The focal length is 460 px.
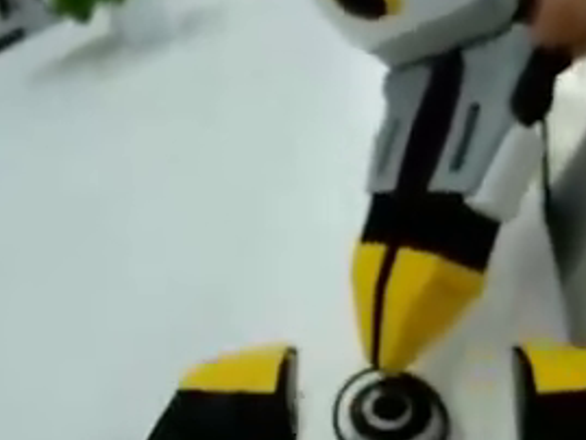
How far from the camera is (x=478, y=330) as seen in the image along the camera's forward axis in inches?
8.31

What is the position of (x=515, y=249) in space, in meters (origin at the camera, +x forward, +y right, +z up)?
(0.247, 0.127, -0.021)

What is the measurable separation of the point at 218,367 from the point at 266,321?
0.140m

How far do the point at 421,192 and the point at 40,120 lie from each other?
1.754 feet

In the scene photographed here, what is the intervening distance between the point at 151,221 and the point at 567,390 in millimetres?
297

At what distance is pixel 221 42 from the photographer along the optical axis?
66.6cm

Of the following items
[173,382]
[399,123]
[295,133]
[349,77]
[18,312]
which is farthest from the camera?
[349,77]

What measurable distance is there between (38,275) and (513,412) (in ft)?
0.990

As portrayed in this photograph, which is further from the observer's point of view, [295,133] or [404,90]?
[295,133]

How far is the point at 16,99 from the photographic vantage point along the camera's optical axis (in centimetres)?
63.2

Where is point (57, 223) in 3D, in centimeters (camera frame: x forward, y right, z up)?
(34.2, -19.2, -1.1)

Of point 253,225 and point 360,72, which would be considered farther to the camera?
point 360,72

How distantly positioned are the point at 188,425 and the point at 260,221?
0.231 m

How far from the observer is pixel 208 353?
0.758ft

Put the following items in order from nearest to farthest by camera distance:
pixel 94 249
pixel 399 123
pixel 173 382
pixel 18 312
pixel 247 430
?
pixel 247 430 < pixel 399 123 < pixel 173 382 < pixel 18 312 < pixel 94 249

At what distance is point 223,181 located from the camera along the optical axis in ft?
1.161

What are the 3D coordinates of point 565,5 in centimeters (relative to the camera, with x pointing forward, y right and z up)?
(15.5, 11.4, 8.9)

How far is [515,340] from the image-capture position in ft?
0.658

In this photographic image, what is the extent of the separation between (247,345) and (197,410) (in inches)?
5.77

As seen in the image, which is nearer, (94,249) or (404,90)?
(404,90)

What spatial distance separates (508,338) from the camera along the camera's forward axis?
202 millimetres

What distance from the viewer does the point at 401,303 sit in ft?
0.508

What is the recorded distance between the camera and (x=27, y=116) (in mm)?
555
